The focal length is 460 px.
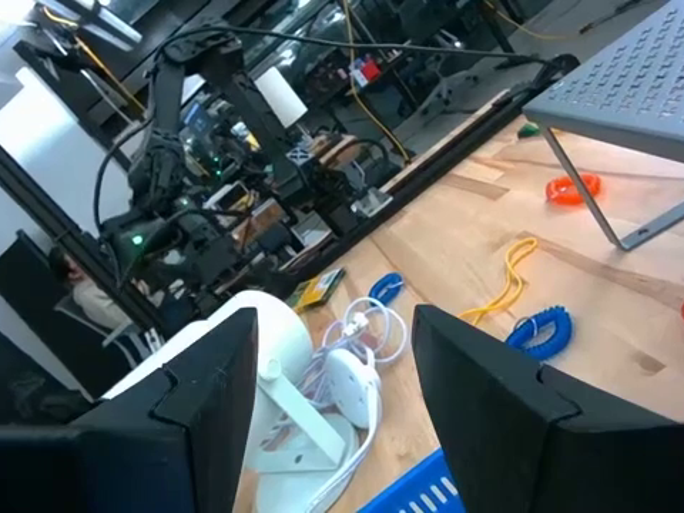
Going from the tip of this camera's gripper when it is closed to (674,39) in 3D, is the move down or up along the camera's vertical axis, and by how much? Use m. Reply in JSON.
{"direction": "up", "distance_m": 0.138}

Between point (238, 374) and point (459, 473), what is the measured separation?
0.044 m

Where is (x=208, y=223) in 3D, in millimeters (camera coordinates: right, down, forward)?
(-169, -43, 575)

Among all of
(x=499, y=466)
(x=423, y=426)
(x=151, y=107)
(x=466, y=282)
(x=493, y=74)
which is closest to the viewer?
(x=499, y=466)

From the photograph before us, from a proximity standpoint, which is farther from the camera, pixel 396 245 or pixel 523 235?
pixel 396 245

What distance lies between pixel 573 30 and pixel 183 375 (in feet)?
14.598

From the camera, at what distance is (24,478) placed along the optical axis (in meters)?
0.033

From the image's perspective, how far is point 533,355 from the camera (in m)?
0.335

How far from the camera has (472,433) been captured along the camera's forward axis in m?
0.079

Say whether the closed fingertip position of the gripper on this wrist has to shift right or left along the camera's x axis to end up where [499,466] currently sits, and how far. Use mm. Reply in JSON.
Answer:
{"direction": "right", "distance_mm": 22}

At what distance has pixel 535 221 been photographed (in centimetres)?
48.2

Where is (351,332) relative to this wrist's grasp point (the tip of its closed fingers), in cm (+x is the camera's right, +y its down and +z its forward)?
(0.6, 5.2, 32.0)

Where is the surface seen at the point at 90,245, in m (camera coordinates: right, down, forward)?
(-0.407, -0.018, 0.716)

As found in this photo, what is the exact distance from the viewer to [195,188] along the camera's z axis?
23.62 inches

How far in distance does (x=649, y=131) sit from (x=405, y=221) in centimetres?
50.5

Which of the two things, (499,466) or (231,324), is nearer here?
(499,466)

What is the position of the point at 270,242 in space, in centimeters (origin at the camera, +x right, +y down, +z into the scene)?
(-9.3, -1.8, 59.1)

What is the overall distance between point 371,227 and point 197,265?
32.5 cm

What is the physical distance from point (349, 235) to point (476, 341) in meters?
0.695

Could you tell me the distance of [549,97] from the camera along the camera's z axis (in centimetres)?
32.5

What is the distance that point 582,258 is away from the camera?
393 millimetres

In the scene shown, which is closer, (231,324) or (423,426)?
(231,324)

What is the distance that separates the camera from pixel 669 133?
20.2cm

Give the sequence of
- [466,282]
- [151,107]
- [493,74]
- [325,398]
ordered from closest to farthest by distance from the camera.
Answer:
[325,398] < [466,282] < [151,107] < [493,74]

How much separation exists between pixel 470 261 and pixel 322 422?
0.808 feet

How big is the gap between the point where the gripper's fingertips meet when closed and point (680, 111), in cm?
19.1

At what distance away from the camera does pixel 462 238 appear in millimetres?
556
